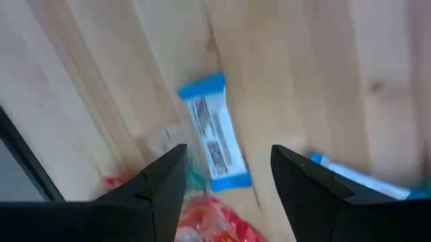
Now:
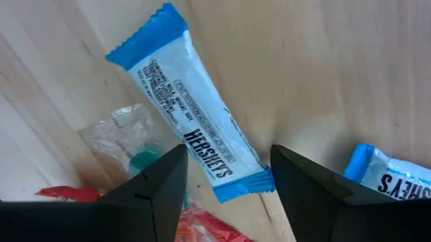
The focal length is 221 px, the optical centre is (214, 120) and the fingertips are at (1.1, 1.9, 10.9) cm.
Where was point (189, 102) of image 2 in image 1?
[216, 126]
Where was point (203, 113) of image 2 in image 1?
[222, 133]
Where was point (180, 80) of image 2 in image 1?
[216, 112]
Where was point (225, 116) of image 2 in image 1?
[232, 137]
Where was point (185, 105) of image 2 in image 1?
[216, 127]
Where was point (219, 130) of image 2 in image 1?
[227, 144]
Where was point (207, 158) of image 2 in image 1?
[216, 161]
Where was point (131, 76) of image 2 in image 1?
[186, 104]
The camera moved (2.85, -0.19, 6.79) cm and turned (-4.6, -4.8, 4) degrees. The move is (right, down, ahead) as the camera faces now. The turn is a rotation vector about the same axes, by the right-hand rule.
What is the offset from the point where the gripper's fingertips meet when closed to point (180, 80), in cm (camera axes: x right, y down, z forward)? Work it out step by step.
Match in image 1: (216, 112)
Lens distortion: small
Without the rotation = (216, 112) rotated by (4.6, 4.8, -4) degrees = (233, 93)
Disparity in x = 233 - 180 = 53 px
Pixels from centre = 233 - 214 = 19 px
Depth = (focal length * move right - pixels from centre * move ahead) / disparity = (221 * 2.85 - 19 * 6.79) / 53 = (629.85 - 129.01) / 53 = 500.84 / 53 = 9.4 cm
Right of the camera = (x - centre x) * depth / focal length = (180 - 214) * 9.4 / 221 = -1.4 cm
Down from the camera = (y - centre y) * depth / focal length = (80 - 120) * 9.4 / 221 = -1.7 cm
Offset = (right, down, depth) - fingertips = (-1.4, -1.7, 9.4) - (1.1, 1.9, 10.9) = (-2.5, -3.6, -1.5) cm
Is that point where the fingertips would close? no
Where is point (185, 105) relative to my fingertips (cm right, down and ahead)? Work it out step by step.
Match in image 1: (216, 127)
Lens distortion: small
Without the rotation = (216, 127) rotated by (4.6, 4.8, -4) degrees = (234, 108)
Disparity in x = 234 - 185 = 49 px
Pixels from centre = 234 - 214 = 20 px
Depth = (focal length * move right - pixels from centre * move ahead) / disparity = (221 * 2.85 - 20 * 6.79) / 49 = (629.85 - 135.8) / 49 = 494.05 / 49 = 10.1 cm
Right of the camera = (x - centre x) * depth / focal length = (185 - 214) * 10.1 / 221 = -1.3 cm
Down from the camera = (y - centre y) * depth / focal length = (105 - 120) * 10.1 / 221 = -0.7 cm
Offset = (right, down, depth) - fingertips = (-1.3, -0.7, 10.1) - (1.1, 1.9, 10.9) = (-2.4, -2.6, -0.8) cm
Is that point where the fingertips would close? no
